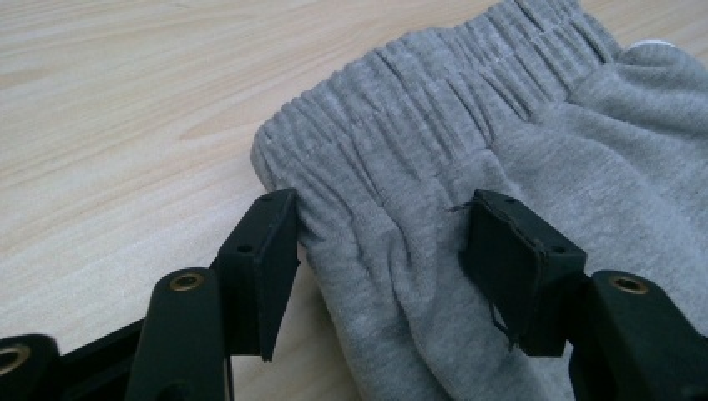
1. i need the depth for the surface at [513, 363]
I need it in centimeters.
8.6
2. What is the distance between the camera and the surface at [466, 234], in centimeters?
9.7
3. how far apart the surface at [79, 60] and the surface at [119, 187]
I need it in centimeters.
6.7
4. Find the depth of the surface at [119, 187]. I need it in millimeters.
131
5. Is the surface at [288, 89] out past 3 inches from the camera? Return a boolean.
true
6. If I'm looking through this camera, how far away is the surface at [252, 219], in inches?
3.3
